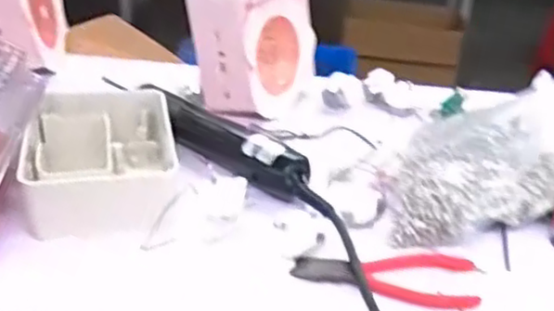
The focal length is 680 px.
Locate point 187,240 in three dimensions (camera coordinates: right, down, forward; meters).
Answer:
(-0.066, 0.064, 0.515)

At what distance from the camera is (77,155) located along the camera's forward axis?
59.7 centimetres

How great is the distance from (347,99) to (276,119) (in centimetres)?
8.7

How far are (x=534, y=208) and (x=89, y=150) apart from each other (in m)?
0.374

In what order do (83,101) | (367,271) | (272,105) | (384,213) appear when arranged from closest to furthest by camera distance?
(367,271)
(384,213)
(83,101)
(272,105)

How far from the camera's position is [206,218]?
51.9 cm

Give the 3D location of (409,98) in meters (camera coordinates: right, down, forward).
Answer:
(0.138, -0.059, 0.696)

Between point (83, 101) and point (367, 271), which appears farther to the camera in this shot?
point (83, 101)

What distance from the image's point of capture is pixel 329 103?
703 mm

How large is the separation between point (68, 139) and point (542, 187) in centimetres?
39.0

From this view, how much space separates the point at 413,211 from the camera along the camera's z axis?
1.611ft

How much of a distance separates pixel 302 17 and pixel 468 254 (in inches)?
12.08

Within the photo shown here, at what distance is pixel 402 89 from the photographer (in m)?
0.698

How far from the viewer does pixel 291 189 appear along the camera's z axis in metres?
0.521

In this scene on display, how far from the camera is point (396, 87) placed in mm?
699

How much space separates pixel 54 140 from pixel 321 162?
0.222 m

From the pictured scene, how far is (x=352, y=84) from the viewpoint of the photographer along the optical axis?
70.6 cm

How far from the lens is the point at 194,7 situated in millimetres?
628

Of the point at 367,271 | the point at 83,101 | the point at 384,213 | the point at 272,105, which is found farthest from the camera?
the point at 272,105

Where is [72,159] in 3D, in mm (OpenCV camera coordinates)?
(-171, 4, 595)

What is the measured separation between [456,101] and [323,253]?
0.279 metres

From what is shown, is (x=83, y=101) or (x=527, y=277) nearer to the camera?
(x=527, y=277)

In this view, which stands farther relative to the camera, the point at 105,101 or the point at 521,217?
the point at 105,101
